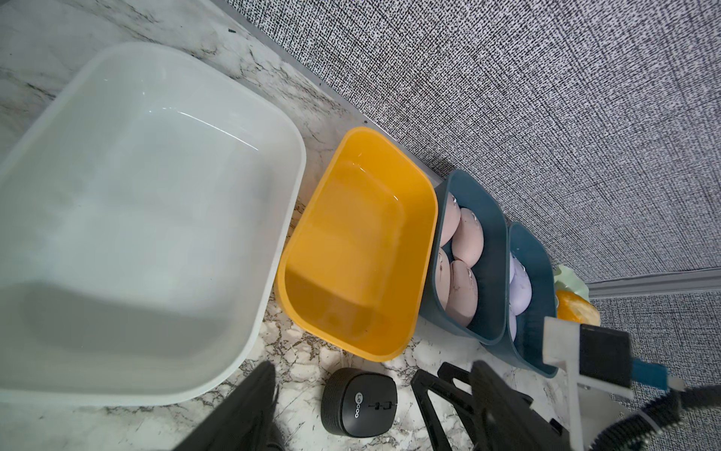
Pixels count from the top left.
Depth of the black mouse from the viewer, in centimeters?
25.4
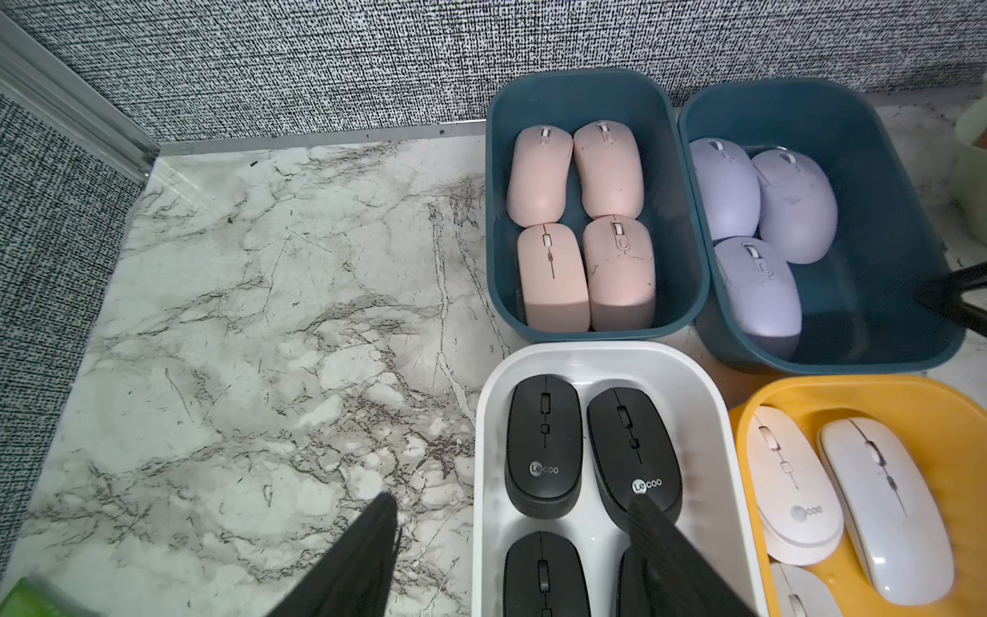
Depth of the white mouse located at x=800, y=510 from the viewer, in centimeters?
22.2
